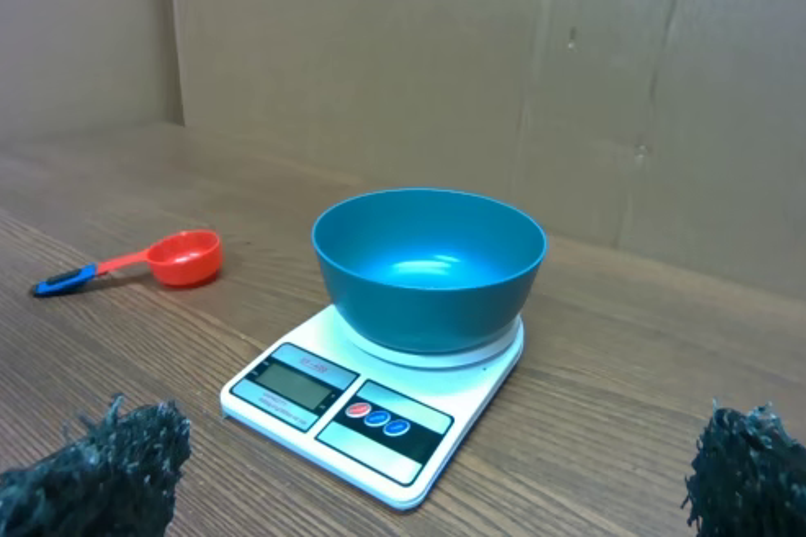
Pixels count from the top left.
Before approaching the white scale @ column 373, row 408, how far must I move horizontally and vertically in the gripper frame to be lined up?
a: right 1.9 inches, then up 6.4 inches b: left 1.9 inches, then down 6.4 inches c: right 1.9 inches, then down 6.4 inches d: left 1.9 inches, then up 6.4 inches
b: left 1.9 inches, then down 6.4 inches
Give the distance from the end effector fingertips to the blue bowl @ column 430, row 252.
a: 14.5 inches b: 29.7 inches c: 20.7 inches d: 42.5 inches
a: 14.5 inches
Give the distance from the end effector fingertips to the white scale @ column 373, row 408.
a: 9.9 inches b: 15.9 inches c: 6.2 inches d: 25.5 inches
a: 9.9 inches
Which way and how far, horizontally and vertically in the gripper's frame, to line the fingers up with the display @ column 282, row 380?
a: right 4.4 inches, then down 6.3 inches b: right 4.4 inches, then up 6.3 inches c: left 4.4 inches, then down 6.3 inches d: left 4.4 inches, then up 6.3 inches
c: left 4.4 inches, then down 6.3 inches
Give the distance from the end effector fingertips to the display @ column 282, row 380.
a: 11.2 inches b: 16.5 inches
a: 11.2 inches
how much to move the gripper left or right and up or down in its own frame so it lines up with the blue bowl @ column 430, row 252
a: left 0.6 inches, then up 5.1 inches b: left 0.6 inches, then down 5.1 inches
b: left 0.6 inches, then down 5.1 inches
